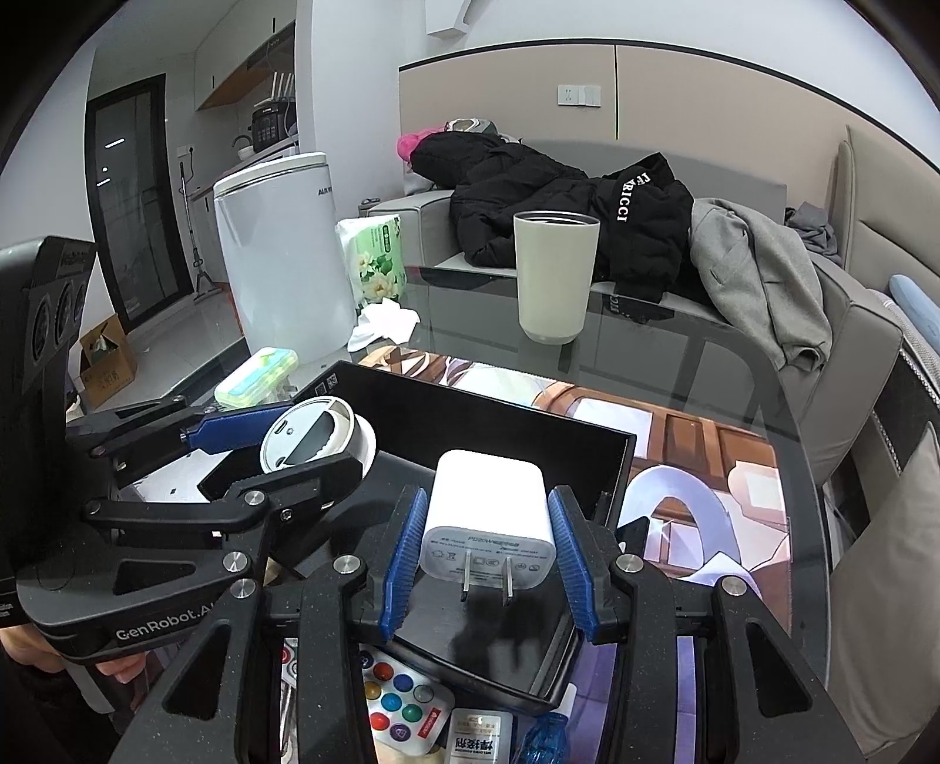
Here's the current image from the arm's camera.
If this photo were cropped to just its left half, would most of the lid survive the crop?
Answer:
yes
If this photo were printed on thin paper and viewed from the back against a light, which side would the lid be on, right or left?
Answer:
right
